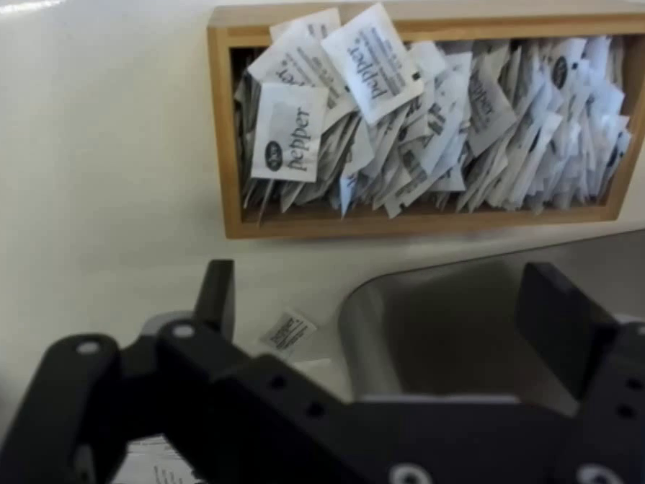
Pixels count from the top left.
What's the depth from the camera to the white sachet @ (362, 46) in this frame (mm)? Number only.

195

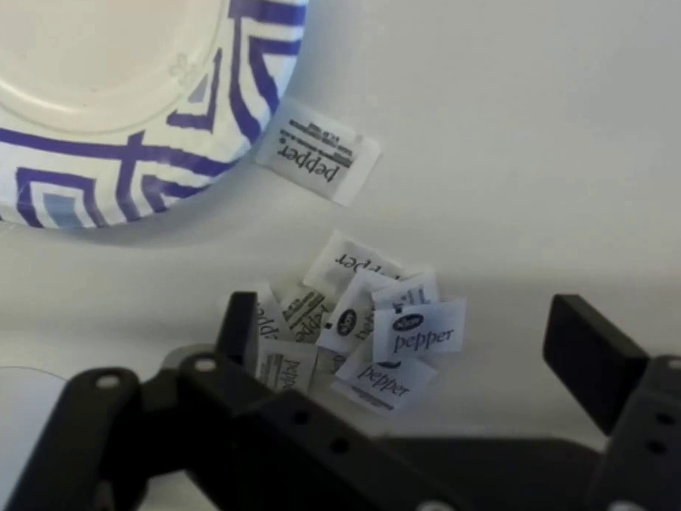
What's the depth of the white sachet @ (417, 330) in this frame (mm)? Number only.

218

